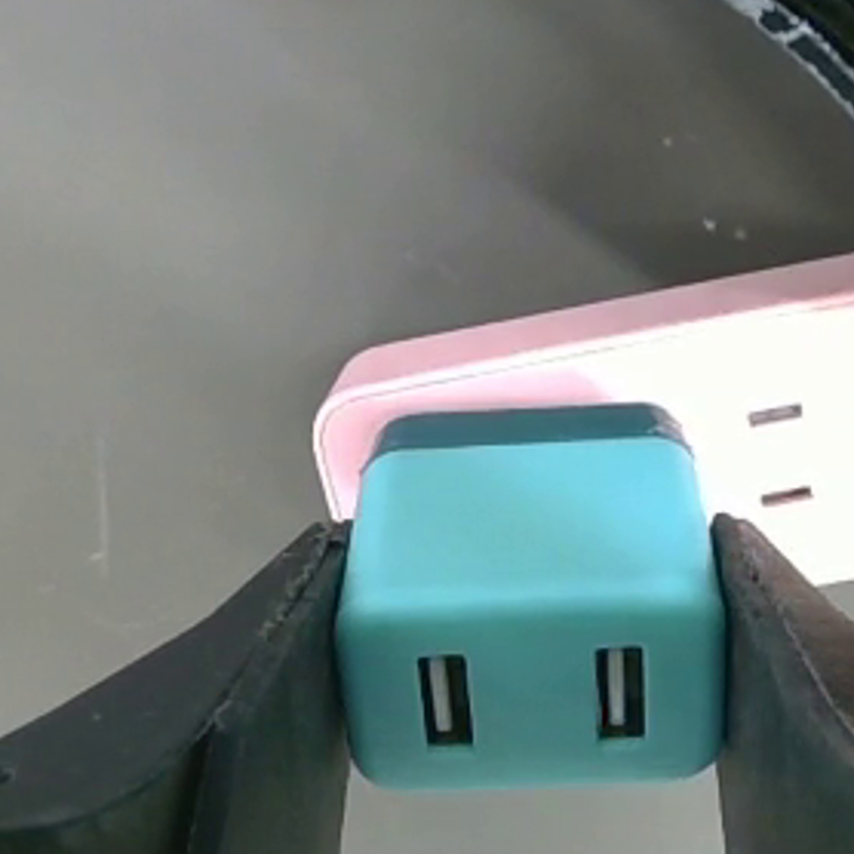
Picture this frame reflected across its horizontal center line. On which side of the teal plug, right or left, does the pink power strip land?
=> right
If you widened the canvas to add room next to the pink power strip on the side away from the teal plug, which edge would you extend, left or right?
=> right
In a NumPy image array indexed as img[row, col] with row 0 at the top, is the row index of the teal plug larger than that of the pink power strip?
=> yes
